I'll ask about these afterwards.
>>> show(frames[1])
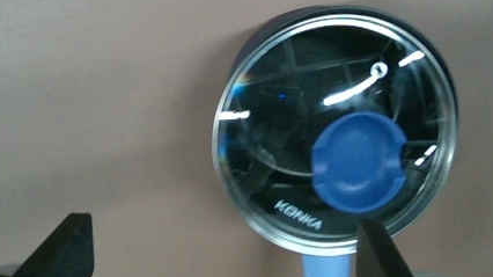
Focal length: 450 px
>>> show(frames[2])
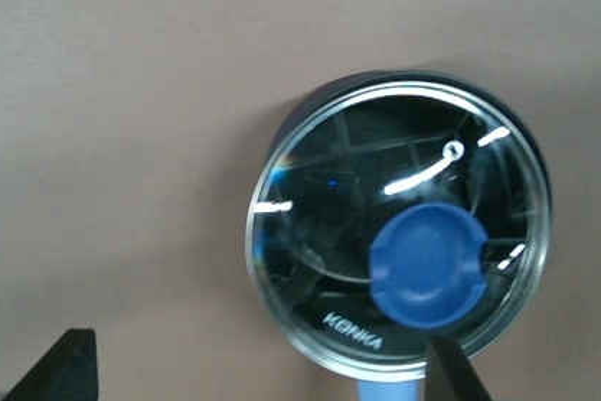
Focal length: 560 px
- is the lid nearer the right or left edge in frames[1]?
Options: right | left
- right
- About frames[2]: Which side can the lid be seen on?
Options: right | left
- right
